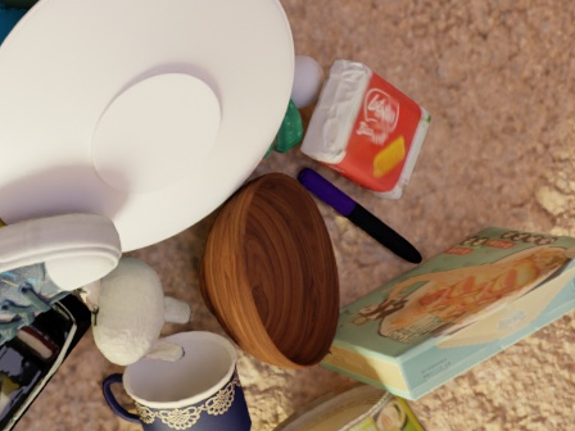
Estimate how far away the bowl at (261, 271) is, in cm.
89.0
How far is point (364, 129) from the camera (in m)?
0.887
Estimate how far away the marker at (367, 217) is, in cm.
95.0
